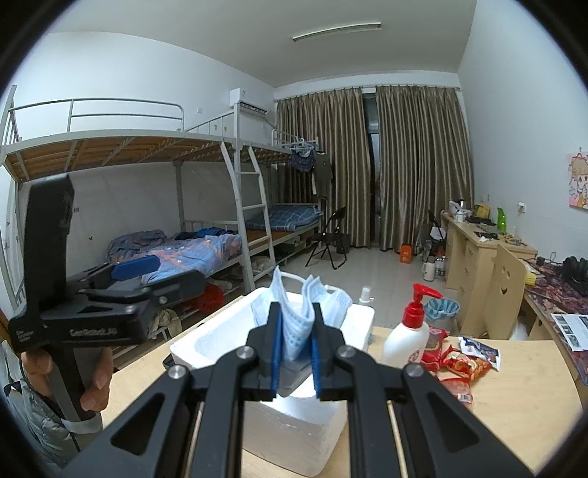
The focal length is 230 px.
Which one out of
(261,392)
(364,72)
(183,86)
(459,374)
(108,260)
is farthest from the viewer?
(364,72)

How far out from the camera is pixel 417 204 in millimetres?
2992

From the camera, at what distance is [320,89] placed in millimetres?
3212

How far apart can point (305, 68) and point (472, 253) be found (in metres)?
3.587

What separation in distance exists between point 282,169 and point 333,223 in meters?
1.604

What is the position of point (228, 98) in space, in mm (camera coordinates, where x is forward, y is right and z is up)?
(2695, -989, 2267)

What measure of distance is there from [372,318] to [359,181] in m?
3.456

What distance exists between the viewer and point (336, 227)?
10.142ft

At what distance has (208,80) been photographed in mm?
2315

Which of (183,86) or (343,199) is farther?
(343,199)

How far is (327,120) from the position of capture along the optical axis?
329.9 cm

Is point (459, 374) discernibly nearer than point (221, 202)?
Yes

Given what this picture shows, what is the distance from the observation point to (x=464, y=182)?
2.521m

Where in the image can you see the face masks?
[299,313]

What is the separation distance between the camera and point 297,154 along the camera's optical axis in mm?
2710

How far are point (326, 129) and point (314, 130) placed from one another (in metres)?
0.213

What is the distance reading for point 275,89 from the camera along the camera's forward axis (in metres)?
3.578

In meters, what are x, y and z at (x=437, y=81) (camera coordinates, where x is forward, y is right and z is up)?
(2.256, 2.266, 2.687)
